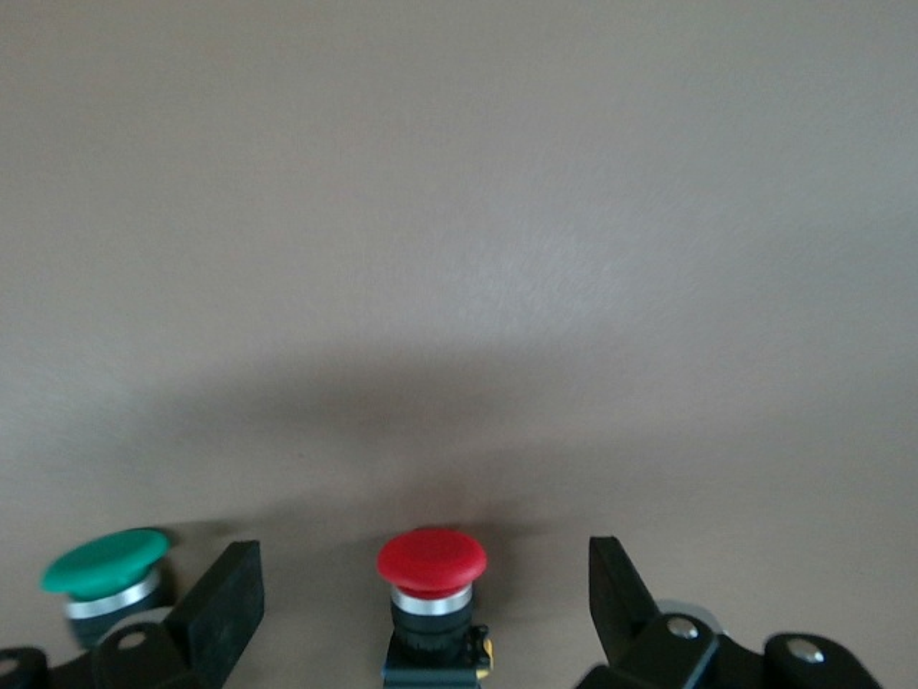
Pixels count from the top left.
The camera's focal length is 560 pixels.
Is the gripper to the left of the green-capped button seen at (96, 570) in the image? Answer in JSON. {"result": false}
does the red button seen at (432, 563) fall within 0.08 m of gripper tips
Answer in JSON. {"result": true}
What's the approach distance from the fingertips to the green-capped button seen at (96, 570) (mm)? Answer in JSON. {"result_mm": 27}
